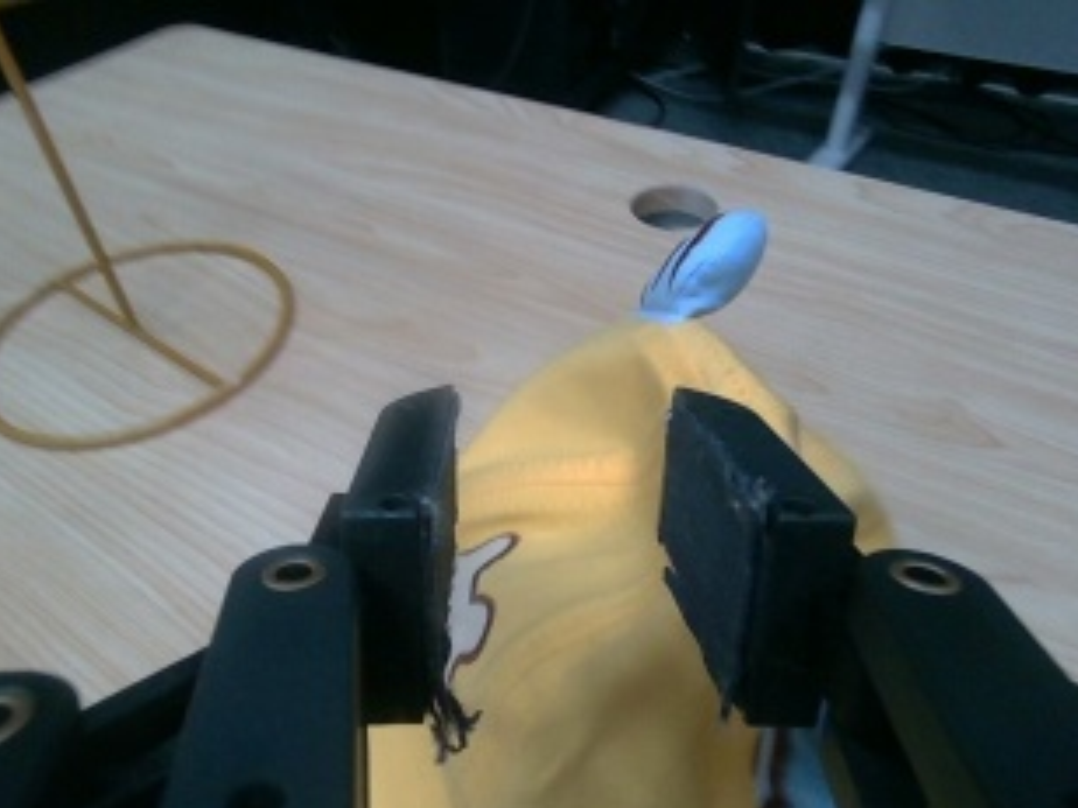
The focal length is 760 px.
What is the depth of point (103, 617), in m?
0.277
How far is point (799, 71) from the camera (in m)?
1.968
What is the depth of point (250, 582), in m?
0.068
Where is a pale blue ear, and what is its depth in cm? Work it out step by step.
Location: (705, 274)
Endpoints: (656, 321), (760, 217)
Apparent span = √((760 - 656)² + (321 - 217)²) = 147 px
True span ≈ 3.5 cm
Depth = focal length · true span / apparent span = 760 · 3.5 / 147 = 18.1 cm
